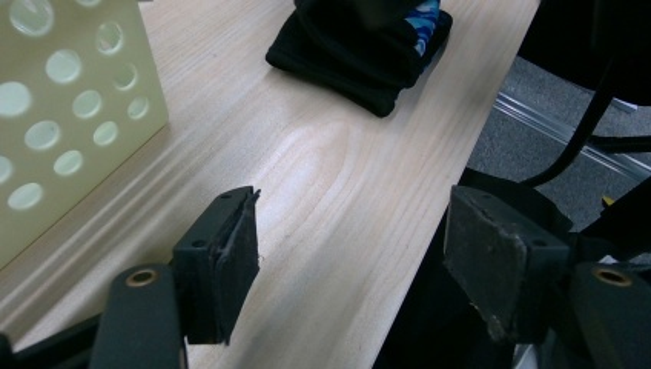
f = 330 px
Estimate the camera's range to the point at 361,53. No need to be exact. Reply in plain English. I'd say 164 millimeters.
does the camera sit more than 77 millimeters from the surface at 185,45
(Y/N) Y
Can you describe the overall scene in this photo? Two dark gripper jaws reach in over a light wood-grain tabletop, with a pale yellow-green panel full of round holes on the left. A folded black fabric item with a patch of blue pattern lies near the top. Past the table's edge on the right, there is grey flooring and some dark, thin, curved legs or tubing.
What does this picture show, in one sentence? It shows a gripper's open jaws above a light wooden table that holds a folded black fabric item and a pale yellow-green container with round holes.
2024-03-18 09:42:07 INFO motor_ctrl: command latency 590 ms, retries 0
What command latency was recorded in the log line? 590 ms
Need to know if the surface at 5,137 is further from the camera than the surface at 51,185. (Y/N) N
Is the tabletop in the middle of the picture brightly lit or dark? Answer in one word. Bright
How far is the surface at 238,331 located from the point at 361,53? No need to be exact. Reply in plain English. That's roughly 134 millimeters.
